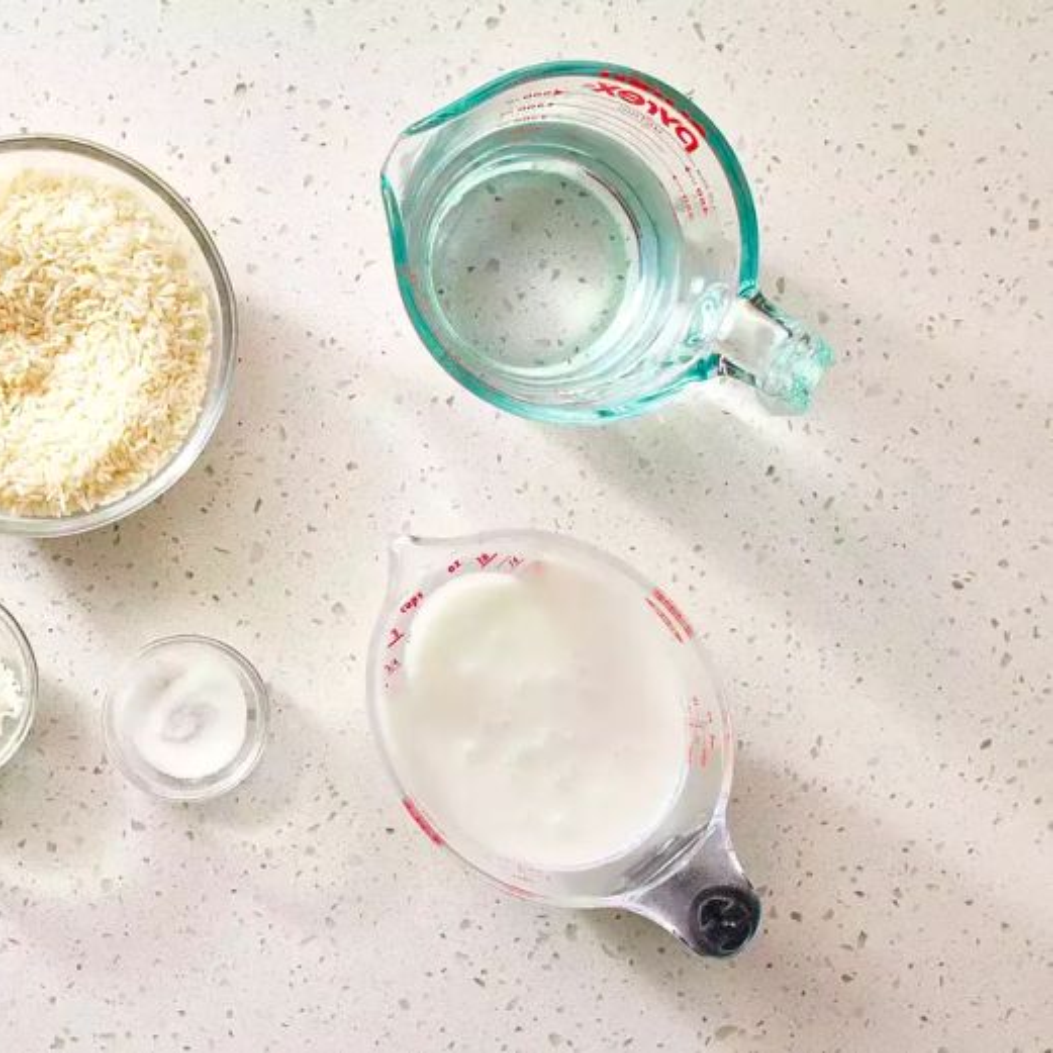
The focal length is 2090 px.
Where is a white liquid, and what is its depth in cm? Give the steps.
Position in the image: (540, 714)
Edges: (439, 589), (637, 839)
Size in the image = sqrt((637 - 439)**2 + (839 - 589)**2) = 319 px
Real size ~ 12.0 cm
Depth = focal length * real size / size in the image = 2090 * 12.0 / 319 = 78.6 cm
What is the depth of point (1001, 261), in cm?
81.1
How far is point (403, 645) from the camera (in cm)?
78.5
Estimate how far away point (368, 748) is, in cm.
81.1
